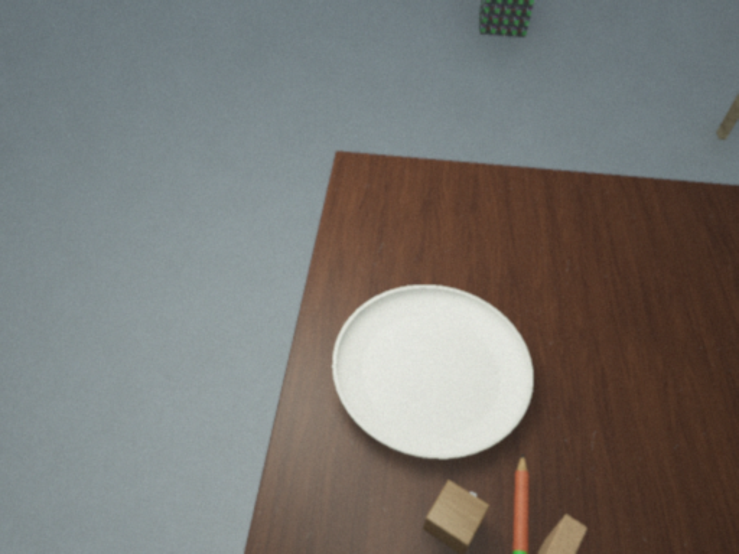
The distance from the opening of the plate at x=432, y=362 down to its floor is 2.2 centimetres.
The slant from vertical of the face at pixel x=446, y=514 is 90 deg.
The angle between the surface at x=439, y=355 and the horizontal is 0 deg.
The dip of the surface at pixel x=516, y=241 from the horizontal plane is 0 deg.
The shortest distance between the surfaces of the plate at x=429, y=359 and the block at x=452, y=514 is 3.2 centimetres.
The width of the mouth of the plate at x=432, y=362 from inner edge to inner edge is 25.5 centimetres.
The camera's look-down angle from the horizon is 50 deg.
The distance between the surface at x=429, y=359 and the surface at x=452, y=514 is 22.2 centimetres.
